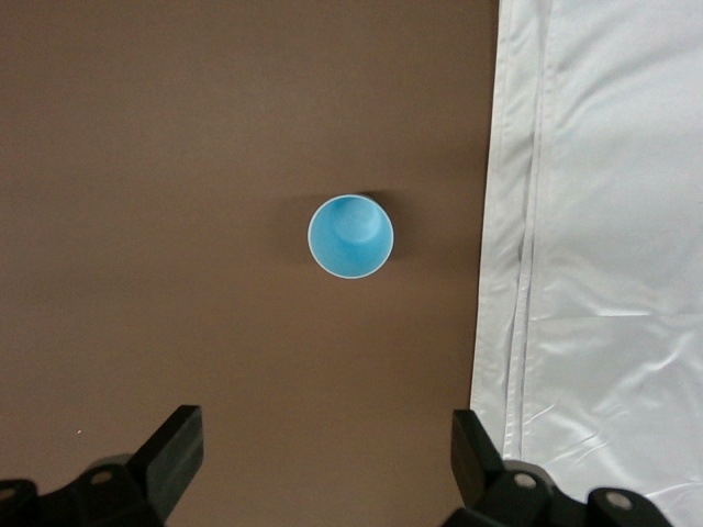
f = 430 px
how far ahead of the gripper tips is the blue cup along its axis
1: 547 millimeters 2: 979 millimeters 3: 306 millimeters

3

how far is the blue cup off the gripper centerline, left or right?

4 millimeters to the right

Check the wrist cam and decide if the hand goes up or down to aim at the blue cup.
1: up 2: down

1

